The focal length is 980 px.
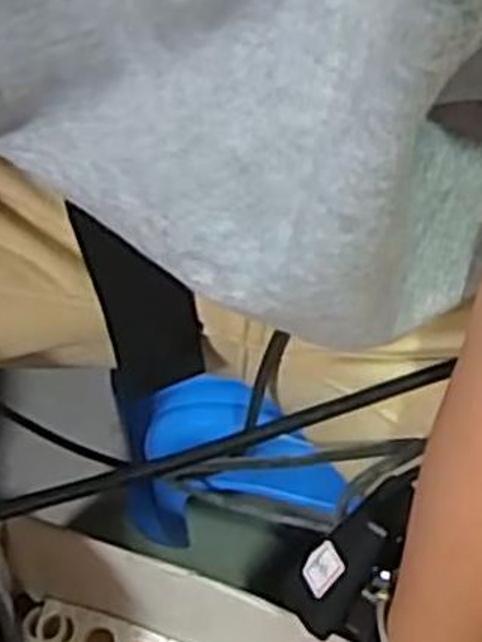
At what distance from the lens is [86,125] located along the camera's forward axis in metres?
0.28

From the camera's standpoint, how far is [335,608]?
1.225 ft

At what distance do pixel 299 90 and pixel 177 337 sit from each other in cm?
17.0

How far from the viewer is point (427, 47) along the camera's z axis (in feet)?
0.49

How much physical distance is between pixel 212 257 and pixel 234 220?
16mm

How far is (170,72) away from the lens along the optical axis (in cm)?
25.5

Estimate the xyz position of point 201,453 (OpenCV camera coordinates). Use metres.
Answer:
(-0.013, 0.044, 0.322)

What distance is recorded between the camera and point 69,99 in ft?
0.92

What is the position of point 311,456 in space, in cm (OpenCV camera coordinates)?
(2.7, 5.2, 37.5)

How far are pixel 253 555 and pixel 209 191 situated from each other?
415mm

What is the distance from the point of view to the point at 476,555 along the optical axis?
0.27 meters

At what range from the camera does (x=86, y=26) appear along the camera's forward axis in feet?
0.82

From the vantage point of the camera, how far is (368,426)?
14.12 inches

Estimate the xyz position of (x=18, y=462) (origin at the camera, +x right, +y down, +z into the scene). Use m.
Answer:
(-0.145, 0.094, 0.659)

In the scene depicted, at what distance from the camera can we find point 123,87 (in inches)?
10.55

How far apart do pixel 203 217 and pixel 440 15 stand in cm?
11.5
